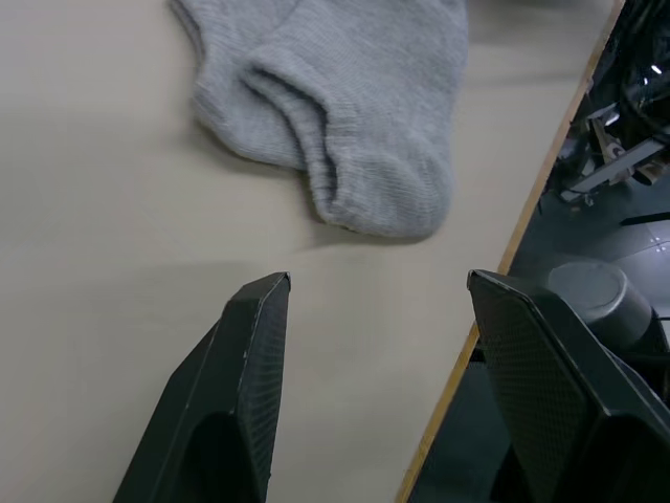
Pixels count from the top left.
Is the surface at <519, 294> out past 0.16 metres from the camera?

nope

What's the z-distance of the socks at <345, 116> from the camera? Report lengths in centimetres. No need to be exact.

approximately 15 centimetres

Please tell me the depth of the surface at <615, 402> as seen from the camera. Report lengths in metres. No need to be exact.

approximately 0.06 metres

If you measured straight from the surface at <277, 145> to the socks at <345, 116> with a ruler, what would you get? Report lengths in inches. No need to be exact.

approximately 1 inch

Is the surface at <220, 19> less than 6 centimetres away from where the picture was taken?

nope

